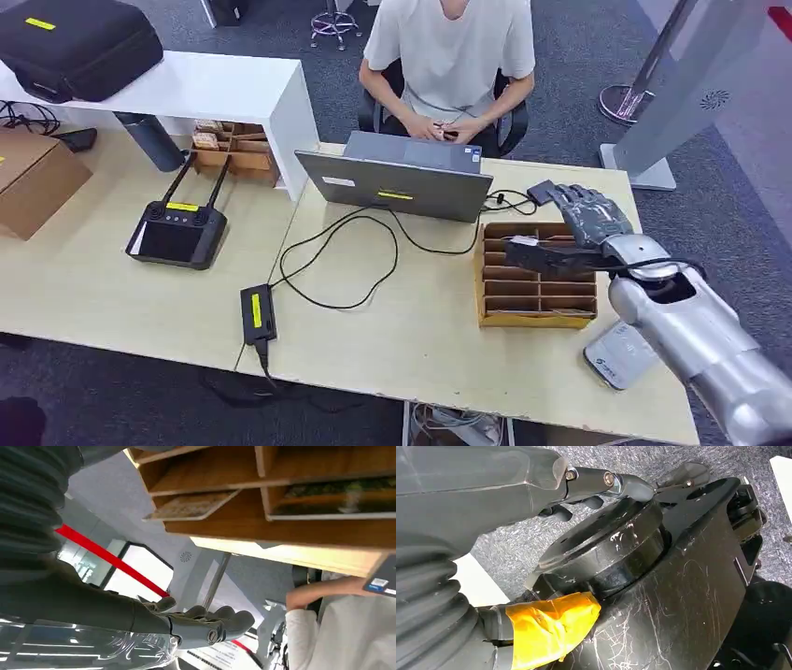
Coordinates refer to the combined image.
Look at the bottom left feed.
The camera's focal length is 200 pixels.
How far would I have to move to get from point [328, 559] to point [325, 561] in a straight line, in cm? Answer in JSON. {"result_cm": 1.0}
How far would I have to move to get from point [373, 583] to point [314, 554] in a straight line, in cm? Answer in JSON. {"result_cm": 10.7}
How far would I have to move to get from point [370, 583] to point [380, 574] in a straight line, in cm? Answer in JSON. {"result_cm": 3.5}
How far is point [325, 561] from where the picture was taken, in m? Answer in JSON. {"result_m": 0.375}
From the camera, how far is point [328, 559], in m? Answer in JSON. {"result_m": 0.365}
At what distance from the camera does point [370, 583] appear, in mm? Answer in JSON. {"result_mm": 357}
